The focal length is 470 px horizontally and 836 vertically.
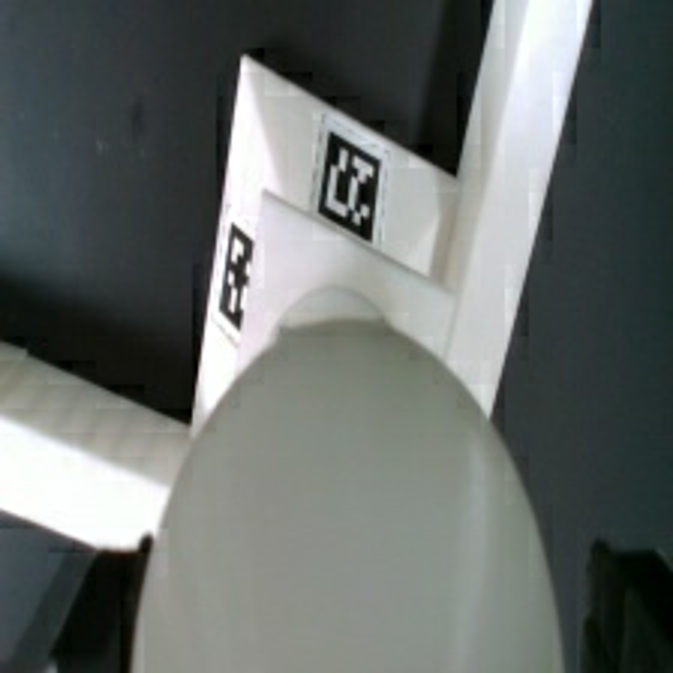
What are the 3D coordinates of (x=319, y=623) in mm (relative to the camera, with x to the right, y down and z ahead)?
(-3, 23, 67)

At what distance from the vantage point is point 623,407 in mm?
214

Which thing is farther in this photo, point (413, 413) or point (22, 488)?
point (22, 488)

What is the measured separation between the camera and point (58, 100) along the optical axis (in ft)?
0.566

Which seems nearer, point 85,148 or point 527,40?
point 527,40

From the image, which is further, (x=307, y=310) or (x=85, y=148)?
(x=85, y=148)

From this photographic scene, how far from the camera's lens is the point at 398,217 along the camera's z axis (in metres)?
0.170

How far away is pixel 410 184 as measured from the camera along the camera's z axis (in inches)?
6.80

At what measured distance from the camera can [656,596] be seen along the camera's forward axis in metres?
0.073

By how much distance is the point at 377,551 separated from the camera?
69mm

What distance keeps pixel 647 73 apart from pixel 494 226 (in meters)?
0.085

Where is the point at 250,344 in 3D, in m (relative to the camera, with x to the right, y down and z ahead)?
(-0.024, 0.002, 0.127)

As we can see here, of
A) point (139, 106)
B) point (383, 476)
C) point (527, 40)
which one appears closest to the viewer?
point (383, 476)

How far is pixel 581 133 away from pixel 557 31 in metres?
0.049

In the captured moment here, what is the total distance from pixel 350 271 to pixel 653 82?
145 mm

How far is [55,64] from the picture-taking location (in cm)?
17.1

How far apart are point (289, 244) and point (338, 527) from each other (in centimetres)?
6.4

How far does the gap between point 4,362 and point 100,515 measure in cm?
5.1

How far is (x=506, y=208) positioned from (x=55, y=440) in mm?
160

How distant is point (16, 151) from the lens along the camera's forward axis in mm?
174

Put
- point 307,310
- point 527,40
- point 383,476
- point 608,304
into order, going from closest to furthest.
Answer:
point 383,476, point 307,310, point 527,40, point 608,304

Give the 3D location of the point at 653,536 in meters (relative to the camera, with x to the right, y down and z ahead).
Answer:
(0.149, 0.055, 0.227)

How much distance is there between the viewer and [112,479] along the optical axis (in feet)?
0.547
